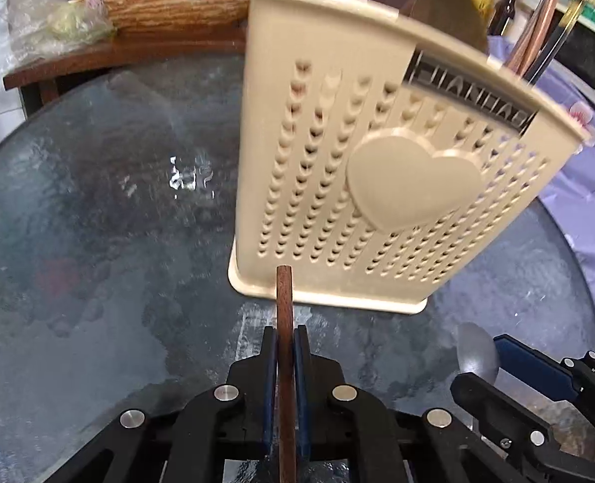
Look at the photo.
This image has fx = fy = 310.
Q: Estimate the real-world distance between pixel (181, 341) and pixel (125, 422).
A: about 9 centimeters
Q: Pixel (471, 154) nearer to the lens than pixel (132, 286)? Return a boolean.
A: true
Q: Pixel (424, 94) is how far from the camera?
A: about 8 centimeters
